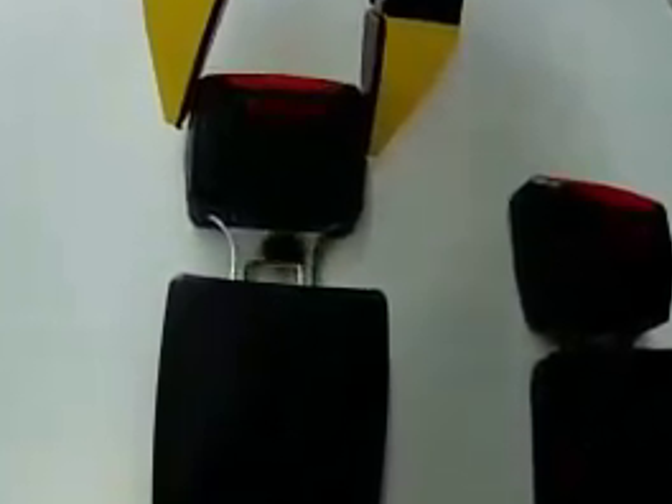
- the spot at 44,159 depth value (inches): 5.9
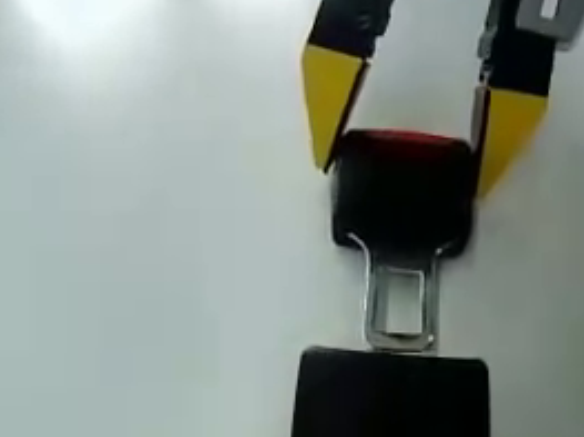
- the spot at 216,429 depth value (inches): 5.1
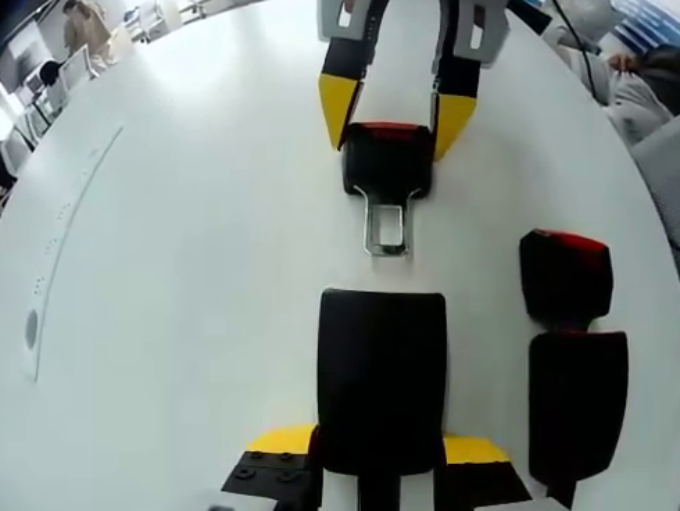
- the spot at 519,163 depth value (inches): 6.7
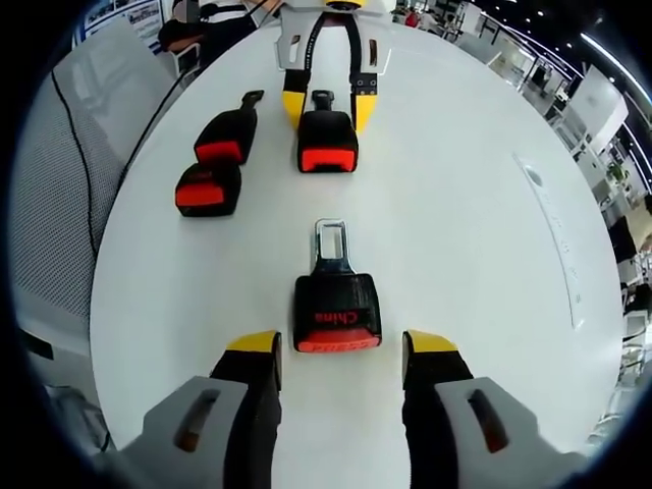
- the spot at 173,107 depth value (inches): 9.2
